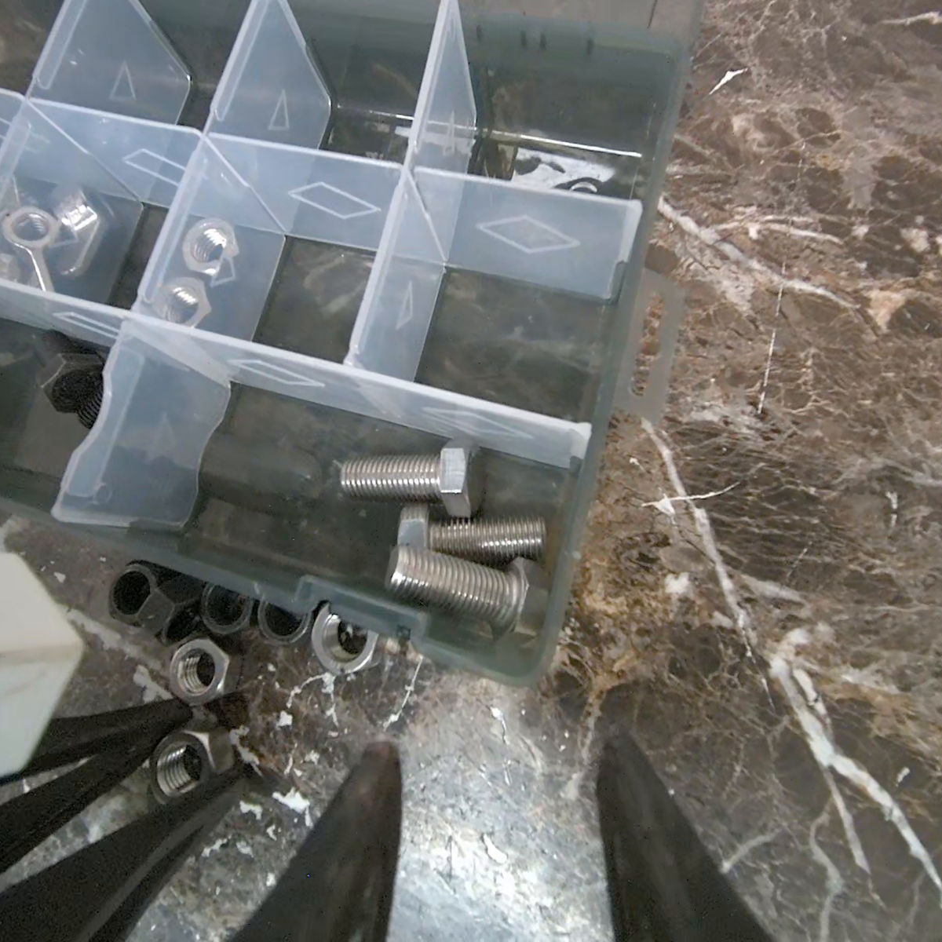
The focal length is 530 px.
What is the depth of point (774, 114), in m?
0.22
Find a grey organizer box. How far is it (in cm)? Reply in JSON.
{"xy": [247, 184], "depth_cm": 19.7}
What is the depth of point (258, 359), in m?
0.17
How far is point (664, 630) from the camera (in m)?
0.18
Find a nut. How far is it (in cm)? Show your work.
Location: (200, 672)
Opposite edges: (168, 671), (241, 671)
Size in pixels = 241 - 168 = 73 px
Actual size ~ 2.6 cm
Depth = focal length * actual size / size in pixels = 530 * 2.6 / 73 = 18.9 cm
